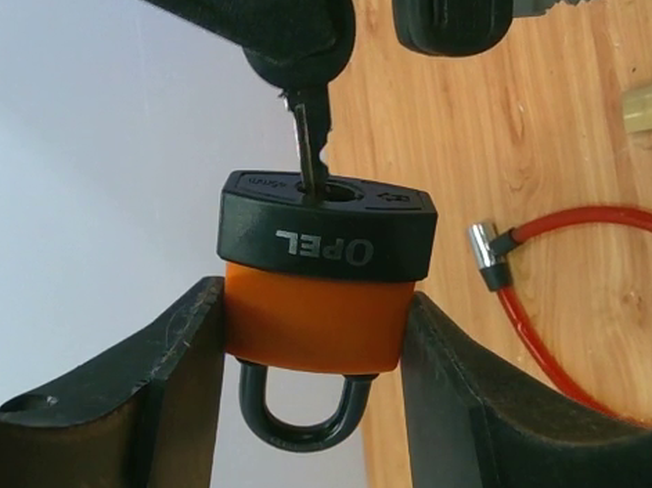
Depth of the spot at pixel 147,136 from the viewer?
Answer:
about 71.1 centimetres
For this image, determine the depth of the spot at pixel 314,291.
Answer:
about 12.7 centimetres
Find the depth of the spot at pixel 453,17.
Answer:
about 11.3 centimetres
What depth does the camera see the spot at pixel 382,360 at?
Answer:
about 13.7 centimetres
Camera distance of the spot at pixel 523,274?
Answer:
about 52.5 centimetres
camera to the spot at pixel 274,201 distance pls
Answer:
about 12.1 centimetres
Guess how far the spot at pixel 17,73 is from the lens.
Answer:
about 64.9 centimetres
